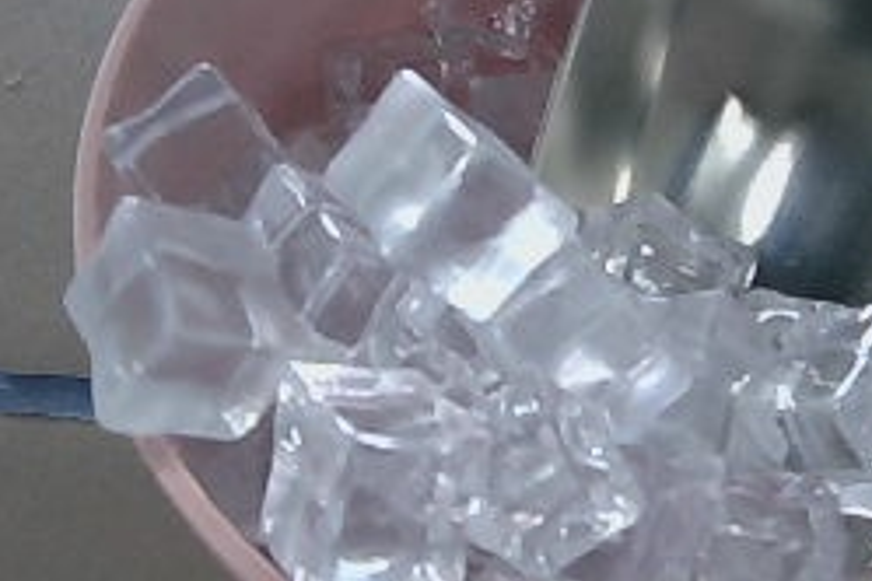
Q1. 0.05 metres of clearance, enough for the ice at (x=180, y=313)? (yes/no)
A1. yes

